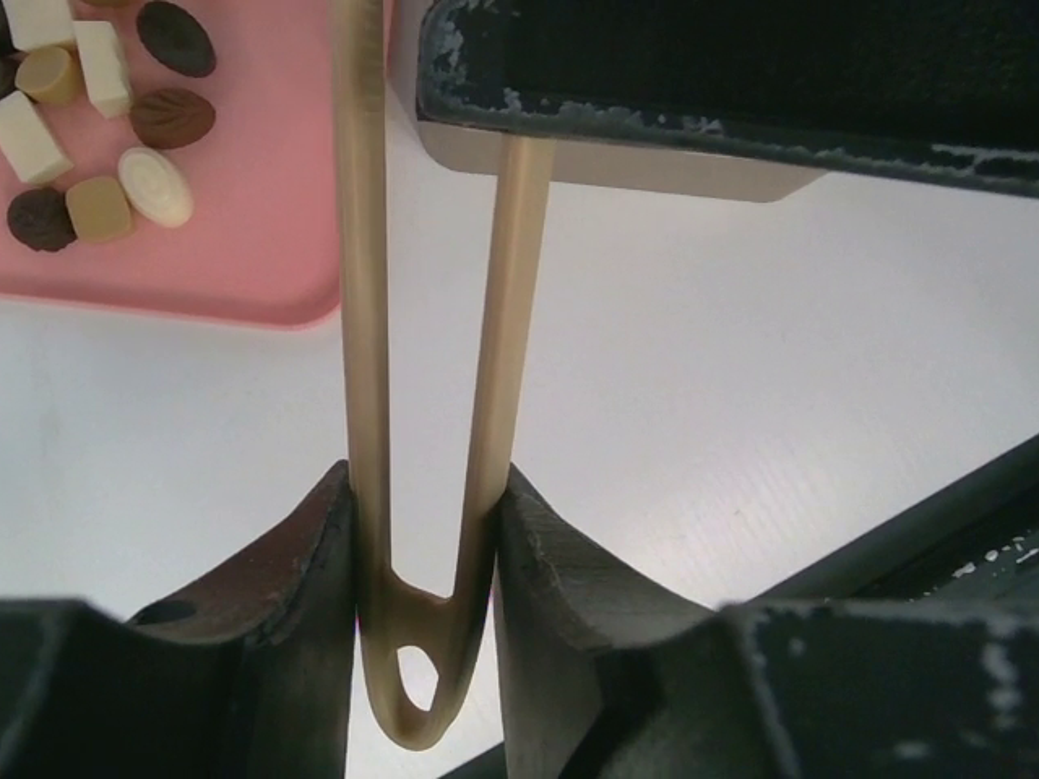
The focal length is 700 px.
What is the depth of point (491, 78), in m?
0.074
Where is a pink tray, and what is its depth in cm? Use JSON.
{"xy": [245, 266], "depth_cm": 31.9}
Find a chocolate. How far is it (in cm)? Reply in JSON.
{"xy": [41, 219], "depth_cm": 30.3}
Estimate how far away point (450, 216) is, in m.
0.324
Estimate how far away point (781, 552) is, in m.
0.326
